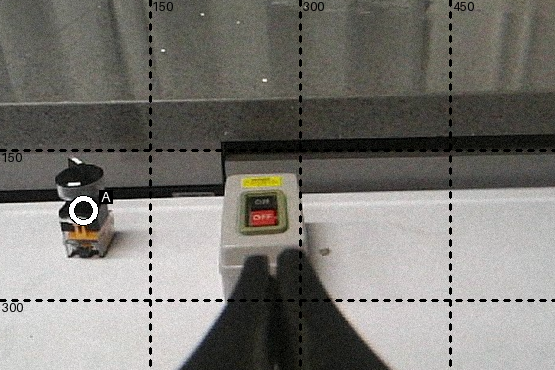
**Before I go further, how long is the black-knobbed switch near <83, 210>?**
around 2.9 inches

